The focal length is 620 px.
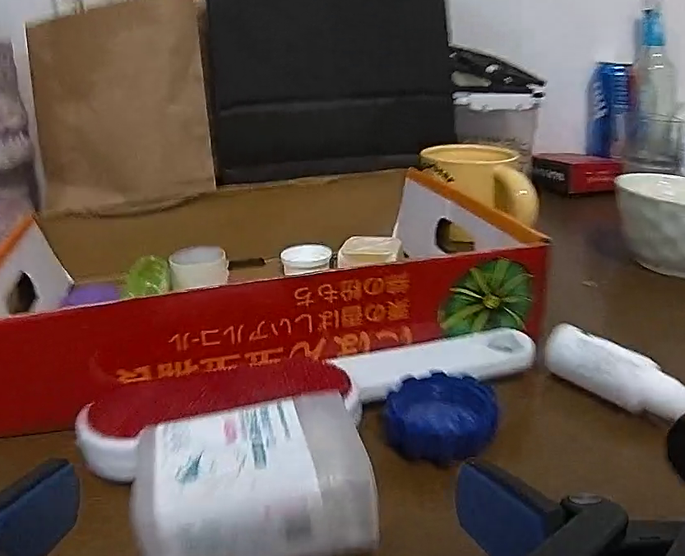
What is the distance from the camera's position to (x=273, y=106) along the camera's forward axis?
607mm

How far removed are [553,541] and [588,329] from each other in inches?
12.77

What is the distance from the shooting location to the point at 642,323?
0.384 m

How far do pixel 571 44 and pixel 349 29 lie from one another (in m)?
0.345

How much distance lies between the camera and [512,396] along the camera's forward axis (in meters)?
0.312

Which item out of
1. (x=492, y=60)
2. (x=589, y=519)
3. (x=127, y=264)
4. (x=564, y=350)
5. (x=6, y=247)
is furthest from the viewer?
(x=492, y=60)

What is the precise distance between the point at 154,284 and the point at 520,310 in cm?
24.8

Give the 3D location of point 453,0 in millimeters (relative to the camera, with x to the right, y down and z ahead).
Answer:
(145, -345, 705)

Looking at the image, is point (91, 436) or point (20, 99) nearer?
point (91, 436)

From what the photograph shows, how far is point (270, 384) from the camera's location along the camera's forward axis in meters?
0.279

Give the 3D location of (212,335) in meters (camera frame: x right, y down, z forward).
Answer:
(-0.063, 0.027, 0.292)

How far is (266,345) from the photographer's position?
30.1cm

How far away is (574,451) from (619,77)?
24.55 inches

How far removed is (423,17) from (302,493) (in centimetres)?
53.8

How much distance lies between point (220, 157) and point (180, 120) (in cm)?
6.3

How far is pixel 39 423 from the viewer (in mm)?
286

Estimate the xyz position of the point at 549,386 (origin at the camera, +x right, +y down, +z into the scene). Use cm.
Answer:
(11.4, 5.7, 31.8)

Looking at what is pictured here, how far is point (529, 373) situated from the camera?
332 millimetres

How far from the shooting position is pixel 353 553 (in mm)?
207

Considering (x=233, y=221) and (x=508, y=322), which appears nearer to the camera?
(x=508, y=322)

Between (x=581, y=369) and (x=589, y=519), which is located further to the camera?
(x=581, y=369)

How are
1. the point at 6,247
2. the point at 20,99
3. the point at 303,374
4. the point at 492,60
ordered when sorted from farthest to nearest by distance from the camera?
the point at 492,60 → the point at 20,99 → the point at 6,247 → the point at 303,374

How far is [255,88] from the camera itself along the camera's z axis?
1.966ft
